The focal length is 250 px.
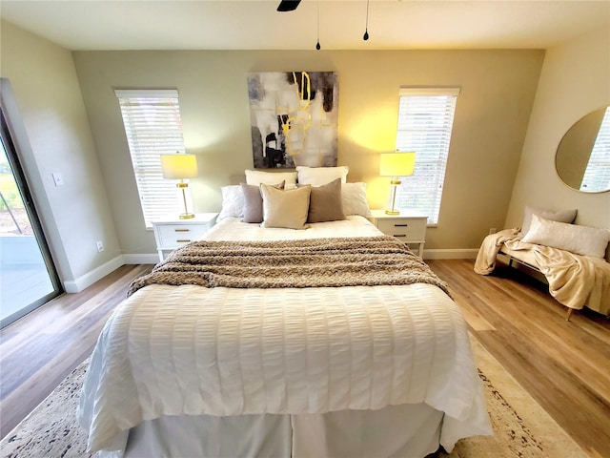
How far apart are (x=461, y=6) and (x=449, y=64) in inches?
34.4

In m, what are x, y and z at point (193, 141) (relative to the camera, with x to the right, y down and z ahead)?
(-1.29, -1.00, 2.85)

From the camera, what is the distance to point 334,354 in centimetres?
94

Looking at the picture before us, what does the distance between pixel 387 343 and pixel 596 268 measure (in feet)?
7.15

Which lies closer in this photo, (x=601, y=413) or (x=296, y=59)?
(x=601, y=413)

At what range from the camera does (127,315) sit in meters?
0.99

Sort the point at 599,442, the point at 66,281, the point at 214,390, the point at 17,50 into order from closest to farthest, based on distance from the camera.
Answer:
1. the point at 214,390
2. the point at 599,442
3. the point at 17,50
4. the point at 66,281

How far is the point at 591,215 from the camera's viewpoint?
227cm

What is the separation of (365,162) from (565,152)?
1950 mm

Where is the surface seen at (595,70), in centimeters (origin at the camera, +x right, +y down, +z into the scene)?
(261, -143, 223)

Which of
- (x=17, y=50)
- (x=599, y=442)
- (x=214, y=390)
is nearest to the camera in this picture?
(x=214, y=390)

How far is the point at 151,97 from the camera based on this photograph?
8.95 feet

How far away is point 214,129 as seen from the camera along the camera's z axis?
2.81 metres

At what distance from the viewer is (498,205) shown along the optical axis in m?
3.13

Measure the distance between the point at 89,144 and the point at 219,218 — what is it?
1740 mm

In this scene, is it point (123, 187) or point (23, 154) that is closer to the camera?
point (23, 154)

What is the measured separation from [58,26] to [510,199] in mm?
4942

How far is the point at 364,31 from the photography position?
7.30 ft

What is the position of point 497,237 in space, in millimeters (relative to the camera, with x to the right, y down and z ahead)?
(2098, 89, 2709)

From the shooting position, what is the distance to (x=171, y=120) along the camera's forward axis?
2.80m

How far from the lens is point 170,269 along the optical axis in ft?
4.24

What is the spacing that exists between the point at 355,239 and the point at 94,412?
151 centimetres

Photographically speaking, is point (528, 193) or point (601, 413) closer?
point (601, 413)
